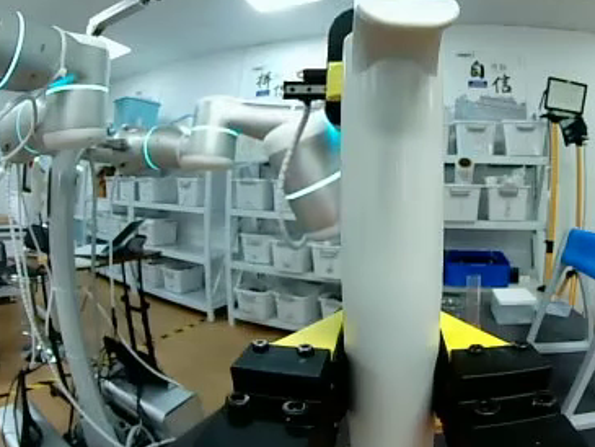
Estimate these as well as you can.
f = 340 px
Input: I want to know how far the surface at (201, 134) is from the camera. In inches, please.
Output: 31.9
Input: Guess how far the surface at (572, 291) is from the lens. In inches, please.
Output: 67.2
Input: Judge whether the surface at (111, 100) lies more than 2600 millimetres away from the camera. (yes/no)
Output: Yes.
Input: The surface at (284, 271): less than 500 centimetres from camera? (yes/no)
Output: Yes.
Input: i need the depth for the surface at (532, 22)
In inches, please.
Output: 78.2
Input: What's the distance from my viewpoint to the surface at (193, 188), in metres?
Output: 2.869
